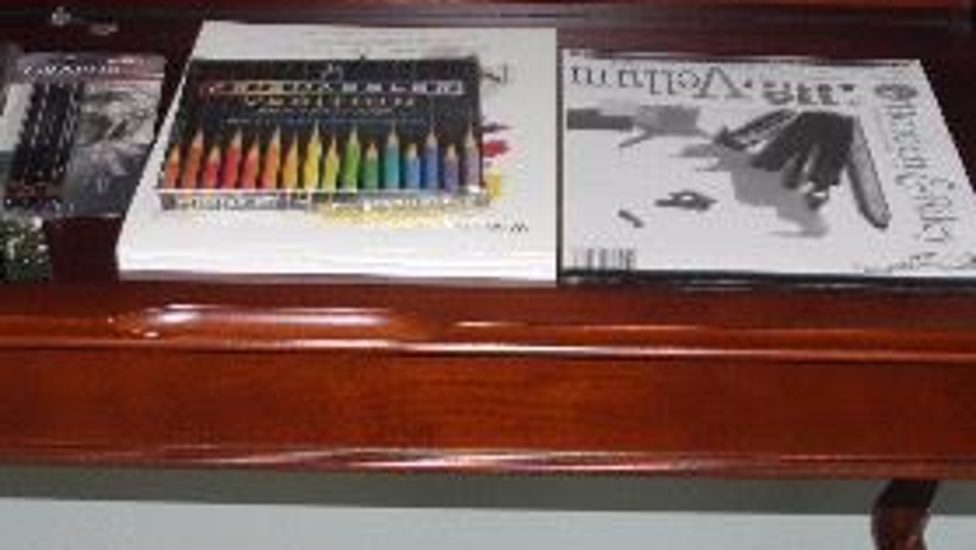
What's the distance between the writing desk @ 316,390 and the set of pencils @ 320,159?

0.14 meters

